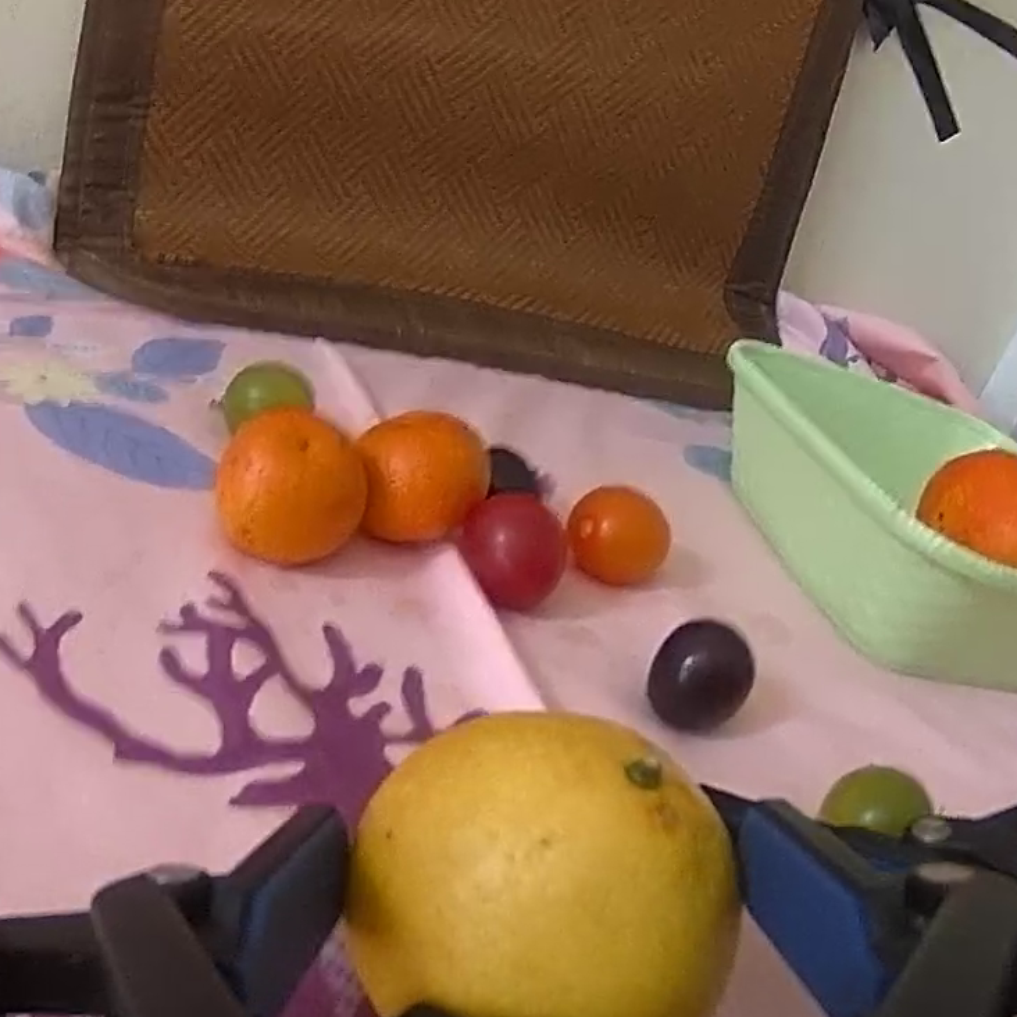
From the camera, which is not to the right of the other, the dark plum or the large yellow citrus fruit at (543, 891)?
The large yellow citrus fruit
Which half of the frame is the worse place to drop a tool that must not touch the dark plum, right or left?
Right
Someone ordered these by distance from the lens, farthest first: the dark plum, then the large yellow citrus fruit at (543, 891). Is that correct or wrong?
Correct
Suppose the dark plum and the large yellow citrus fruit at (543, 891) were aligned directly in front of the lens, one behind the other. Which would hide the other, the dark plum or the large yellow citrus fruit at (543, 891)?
The large yellow citrus fruit
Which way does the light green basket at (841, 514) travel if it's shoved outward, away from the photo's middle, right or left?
Right
